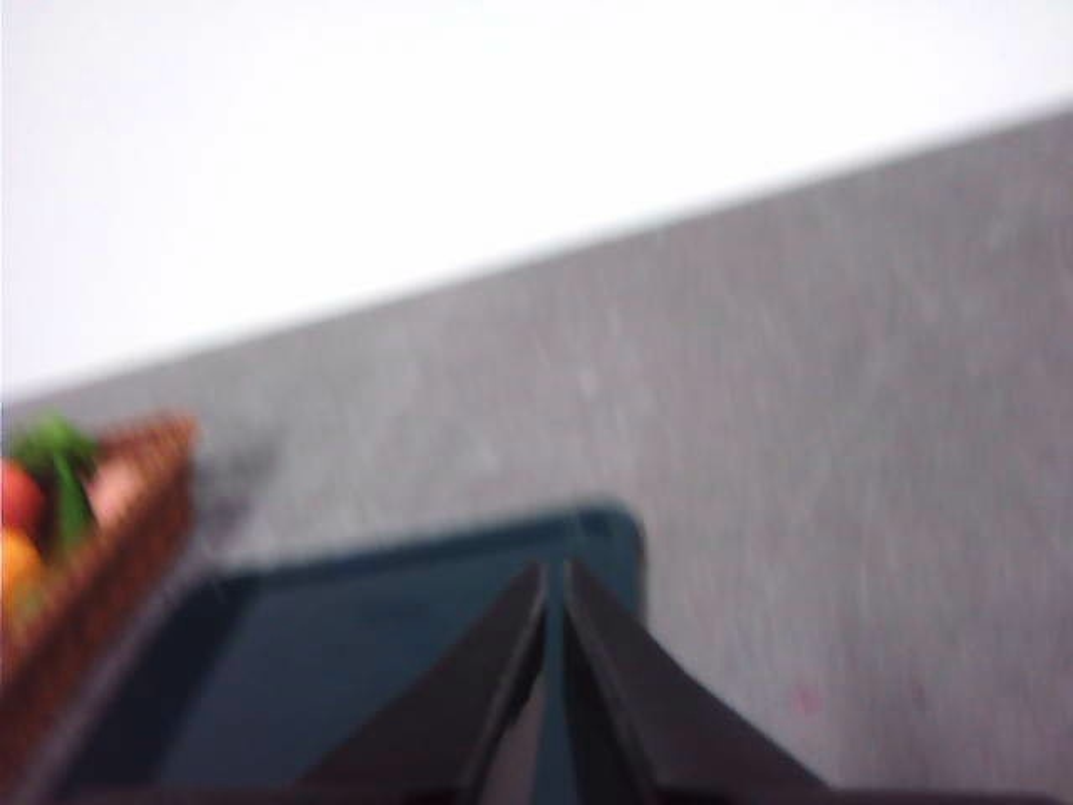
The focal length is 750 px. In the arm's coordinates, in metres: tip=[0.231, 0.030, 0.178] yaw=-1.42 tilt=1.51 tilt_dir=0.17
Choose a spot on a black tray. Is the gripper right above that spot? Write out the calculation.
Black tray: pixel (337, 656)
Where the gripper would land: below the picture
Gap right in the picture ≈ -0.152 m
Gap up in the picture ≈ 0.170 m
Picture right, in the arm's axes = (cos(yaw), sin(yaw)) = (cos(-1.42), sin(-1.42)) = (0.150, -0.989)
Picture up, in the arm's axes = (-sin(yaw), cos(yaw)) = (0.989, 0.150)
Move = gap right × picture right + gap up × picture up = -0.152 × (0.150, -0.989) + 0.170 × (0.989, 0.150) = (0.145, 0.176) m
Target = tip + move = (0.231, 0.030) + (0.145, 0.176) = (0.376, 0.206) m
Distance to move = √(0.145² + 0.176²) = 0.228 m
Lined up (within 0.02 m)? 0.228 ≥ 0.02, so no
